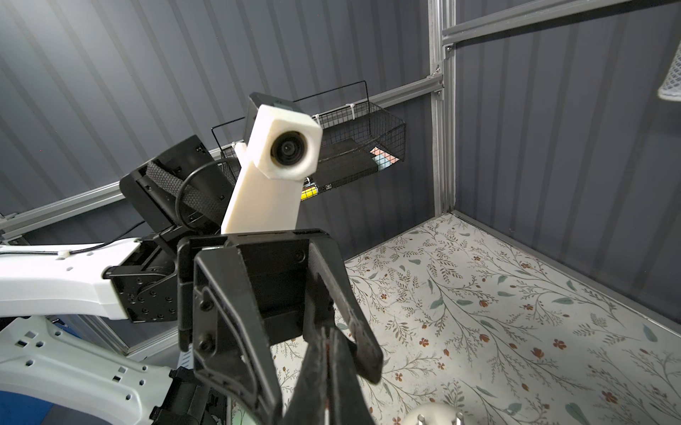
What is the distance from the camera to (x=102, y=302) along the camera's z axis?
203mm

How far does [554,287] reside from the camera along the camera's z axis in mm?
482

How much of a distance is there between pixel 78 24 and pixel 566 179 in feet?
3.00

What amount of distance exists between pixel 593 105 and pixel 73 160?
0.93m

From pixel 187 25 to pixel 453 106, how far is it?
637 millimetres

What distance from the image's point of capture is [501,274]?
53.7 centimetres

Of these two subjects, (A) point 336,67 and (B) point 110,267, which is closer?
(B) point 110,267

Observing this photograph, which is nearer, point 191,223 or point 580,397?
point 191,223

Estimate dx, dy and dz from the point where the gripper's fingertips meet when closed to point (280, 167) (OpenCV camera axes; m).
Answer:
(-0.030, -0.074, 0.048)

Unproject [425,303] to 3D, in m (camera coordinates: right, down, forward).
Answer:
(0.212, 0.197, 0.527)

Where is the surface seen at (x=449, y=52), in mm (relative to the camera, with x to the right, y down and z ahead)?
(300, -366, 597)

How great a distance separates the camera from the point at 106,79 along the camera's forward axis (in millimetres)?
424

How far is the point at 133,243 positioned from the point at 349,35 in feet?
1.80

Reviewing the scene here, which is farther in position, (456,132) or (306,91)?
(456,132)

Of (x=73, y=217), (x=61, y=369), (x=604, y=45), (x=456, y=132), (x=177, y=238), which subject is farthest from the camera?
(x=456, y=132)

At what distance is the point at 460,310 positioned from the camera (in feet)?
1.62

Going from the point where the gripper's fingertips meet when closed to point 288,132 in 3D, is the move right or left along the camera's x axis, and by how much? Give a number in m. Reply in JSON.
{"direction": "left", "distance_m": 0.024}

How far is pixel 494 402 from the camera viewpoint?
0.36 metres

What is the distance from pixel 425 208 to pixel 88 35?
2.774 ft

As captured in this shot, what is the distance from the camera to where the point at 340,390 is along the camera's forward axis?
2.54 inches

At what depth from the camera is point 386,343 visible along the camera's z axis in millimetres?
479

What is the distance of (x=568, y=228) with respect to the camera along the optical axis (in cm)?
49.8

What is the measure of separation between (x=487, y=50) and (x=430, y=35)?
0.455 ft

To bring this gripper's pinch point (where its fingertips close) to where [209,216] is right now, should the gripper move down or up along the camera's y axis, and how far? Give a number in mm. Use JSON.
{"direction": "up", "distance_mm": 45}

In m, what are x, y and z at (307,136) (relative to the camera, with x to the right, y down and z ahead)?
(-0.012, -0.037, 0.131)

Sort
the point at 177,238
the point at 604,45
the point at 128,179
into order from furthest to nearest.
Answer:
the point at 604,45 > the point at 177,238 > the point at 128,179

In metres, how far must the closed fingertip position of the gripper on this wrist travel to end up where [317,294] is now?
0.06
